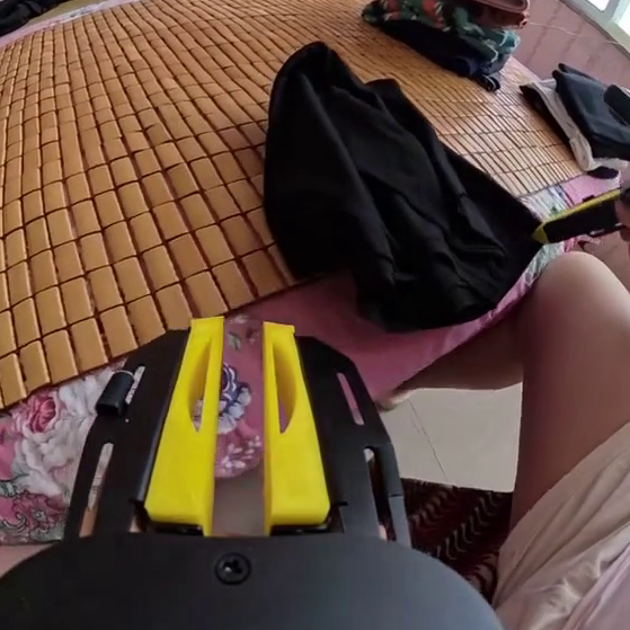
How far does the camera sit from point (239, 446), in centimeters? I'd say 31.3cm.
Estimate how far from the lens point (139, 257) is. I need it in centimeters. About 33.1cm.
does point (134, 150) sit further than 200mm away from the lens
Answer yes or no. yes
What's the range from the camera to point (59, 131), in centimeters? Approximately 36.9cm.
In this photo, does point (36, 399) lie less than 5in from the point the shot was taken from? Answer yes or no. no
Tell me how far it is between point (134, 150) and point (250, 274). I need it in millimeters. Straight line: 273mm.
